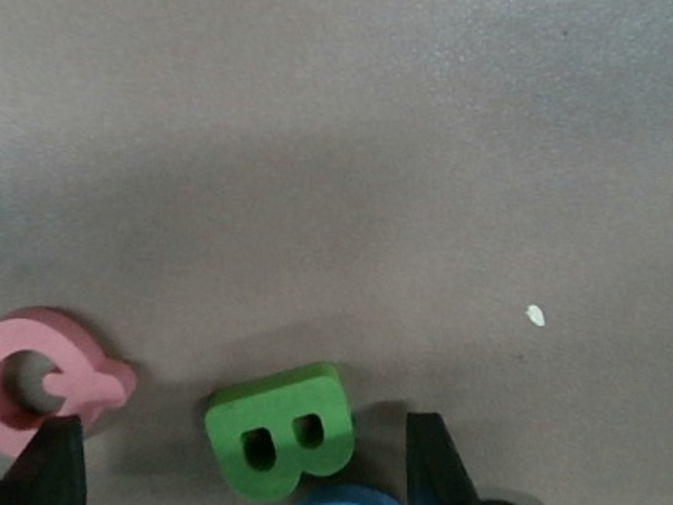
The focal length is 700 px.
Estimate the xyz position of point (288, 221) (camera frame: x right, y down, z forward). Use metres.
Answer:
(-0.011, -0.007, 0.156)

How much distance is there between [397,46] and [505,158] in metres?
0.034

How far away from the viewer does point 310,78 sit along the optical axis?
0.150 m

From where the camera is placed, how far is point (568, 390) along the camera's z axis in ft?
0.539

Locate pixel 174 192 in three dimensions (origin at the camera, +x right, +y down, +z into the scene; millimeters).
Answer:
(-36, -13, 154)

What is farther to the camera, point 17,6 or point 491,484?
point 491,484

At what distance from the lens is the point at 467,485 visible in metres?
0.128

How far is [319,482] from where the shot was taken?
0.168 metres

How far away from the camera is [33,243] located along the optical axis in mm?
156

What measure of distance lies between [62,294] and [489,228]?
0.320 feet

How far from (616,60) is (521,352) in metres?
0.067

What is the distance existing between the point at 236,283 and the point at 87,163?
1.68 inches

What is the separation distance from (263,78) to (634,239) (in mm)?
88

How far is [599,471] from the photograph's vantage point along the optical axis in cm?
16.8

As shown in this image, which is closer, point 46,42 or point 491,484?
point 46,42

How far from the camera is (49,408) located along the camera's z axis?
0.538ft

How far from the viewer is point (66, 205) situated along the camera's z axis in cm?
15.4

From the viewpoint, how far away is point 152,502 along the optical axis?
169mm

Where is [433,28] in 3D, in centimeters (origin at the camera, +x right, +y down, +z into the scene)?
(2.1, -4.8, 14.8)

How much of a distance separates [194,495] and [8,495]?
0.180 ft
